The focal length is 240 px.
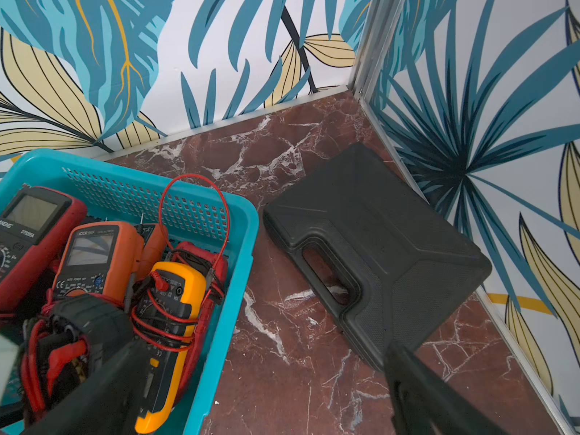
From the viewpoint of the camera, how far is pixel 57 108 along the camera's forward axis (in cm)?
35.2

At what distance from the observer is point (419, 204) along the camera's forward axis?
1.141ft

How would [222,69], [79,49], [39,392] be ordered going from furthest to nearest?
[222,69] → [79,49] → [39,392]

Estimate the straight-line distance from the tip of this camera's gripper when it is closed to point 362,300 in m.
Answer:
0.23

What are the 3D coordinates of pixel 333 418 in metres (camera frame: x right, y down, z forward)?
(0.050, 0.226, 0.305)

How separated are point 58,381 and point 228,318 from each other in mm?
133

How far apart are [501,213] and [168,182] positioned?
43.9cm

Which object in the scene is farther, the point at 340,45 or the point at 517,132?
the point at 340,45

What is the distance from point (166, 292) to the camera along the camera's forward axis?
244 millimetres

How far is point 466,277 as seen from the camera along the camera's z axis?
31.5cm

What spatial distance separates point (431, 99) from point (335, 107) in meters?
0.16

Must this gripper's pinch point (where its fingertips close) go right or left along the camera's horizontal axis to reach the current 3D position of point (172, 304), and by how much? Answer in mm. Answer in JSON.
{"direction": "left", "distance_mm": 110}

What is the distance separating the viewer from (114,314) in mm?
177

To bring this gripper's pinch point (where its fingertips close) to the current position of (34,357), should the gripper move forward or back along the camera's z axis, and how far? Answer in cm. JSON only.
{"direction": "forward", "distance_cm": 4.5}

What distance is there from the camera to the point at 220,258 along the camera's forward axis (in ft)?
1.02

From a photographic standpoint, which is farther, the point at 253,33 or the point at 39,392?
the point at 253,33

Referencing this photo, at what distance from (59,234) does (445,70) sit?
0.55 m

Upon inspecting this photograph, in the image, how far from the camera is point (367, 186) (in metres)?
0.35

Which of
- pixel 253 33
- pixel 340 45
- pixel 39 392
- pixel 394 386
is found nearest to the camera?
pixel 394 386

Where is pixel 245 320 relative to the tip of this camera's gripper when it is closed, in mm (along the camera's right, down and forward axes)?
(-54, 85, 243)

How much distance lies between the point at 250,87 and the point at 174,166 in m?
0.20

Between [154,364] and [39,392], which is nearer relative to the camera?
[39,392]

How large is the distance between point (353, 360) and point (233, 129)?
1.336 feet

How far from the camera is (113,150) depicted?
0.45 metres

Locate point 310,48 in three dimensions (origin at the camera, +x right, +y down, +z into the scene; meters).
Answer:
(0.035, -0.288, 0.450)

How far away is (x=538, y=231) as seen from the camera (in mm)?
325

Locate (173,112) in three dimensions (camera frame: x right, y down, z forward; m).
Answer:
(-0.225, -0.187, 0.443)
